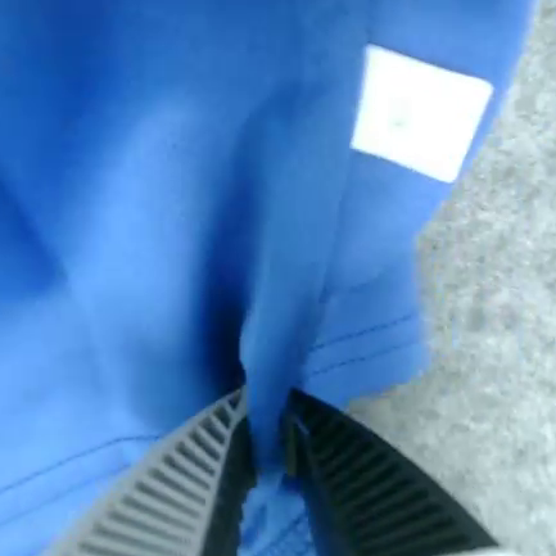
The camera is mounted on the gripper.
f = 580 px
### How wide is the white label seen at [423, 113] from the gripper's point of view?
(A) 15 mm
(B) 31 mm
(B) 31 mm

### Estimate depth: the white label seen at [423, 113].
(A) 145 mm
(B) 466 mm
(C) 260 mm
(A) 145 mm

